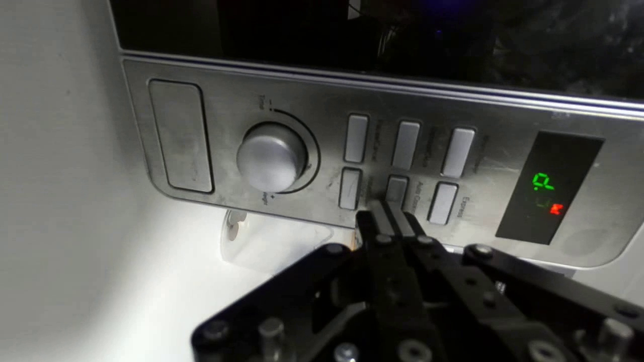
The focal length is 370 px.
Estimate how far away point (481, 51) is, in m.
0.14
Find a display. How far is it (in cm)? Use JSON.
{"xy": [562, 155], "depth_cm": 14.5}
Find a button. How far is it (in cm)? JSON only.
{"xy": [464, 133], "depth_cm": 14.8}
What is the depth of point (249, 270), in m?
0.43
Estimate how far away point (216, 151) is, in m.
0.18
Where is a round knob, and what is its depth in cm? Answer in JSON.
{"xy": [271, 152], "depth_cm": 15.8}
